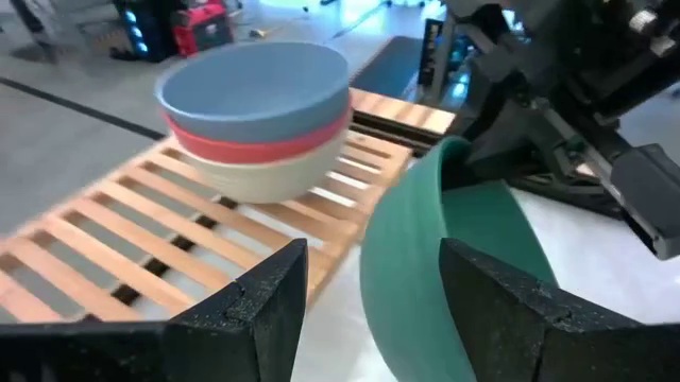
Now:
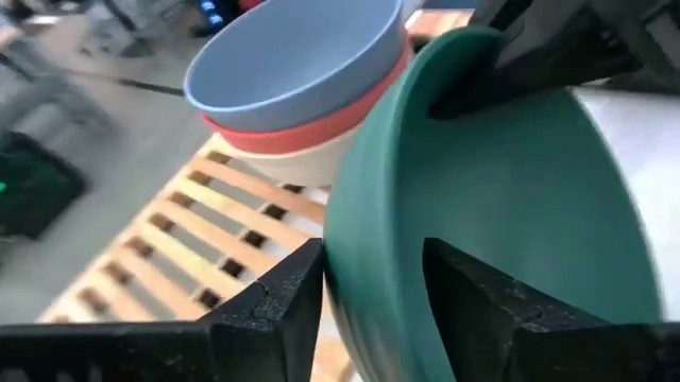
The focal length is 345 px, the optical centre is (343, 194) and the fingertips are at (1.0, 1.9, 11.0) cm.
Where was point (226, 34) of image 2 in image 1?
[206, 61]
